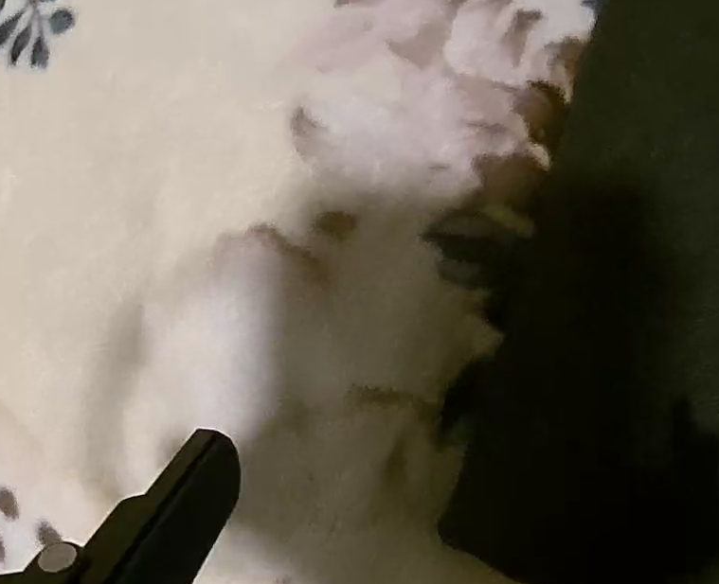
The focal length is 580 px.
[INFO] camera-to-bed at (94, 150) distance: 18.3 cm
[INFO] the point at (521, 57) observed depth: 18.2 cm
[INFO] 3D distance between the point at (521, 57) and the bed at (94, 150): 15.2 cm
[INFO] the point at (324, 473) depth: 17.1 cm
[INFO] camera-to-point at (503, 61) distance: 18.2 cm
[INFO] the point at (284, 238) observed depth: 17.8 cm
[INFO] the point at (324, 473) / the point at (35, 433) distance: 10.3 cm
[INFO] range the point at (0, 168) to the point at (17, 132): 1.5 cm
